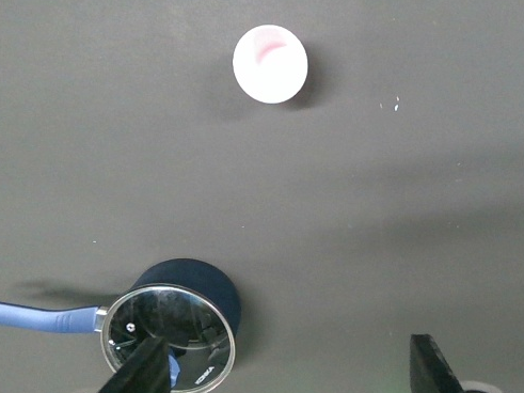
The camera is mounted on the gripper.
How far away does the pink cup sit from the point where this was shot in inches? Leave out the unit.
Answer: 18.3
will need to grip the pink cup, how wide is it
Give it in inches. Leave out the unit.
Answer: 3.0
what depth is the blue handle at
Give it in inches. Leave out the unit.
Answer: 20.9
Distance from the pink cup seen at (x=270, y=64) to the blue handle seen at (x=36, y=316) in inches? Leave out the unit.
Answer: 17.2
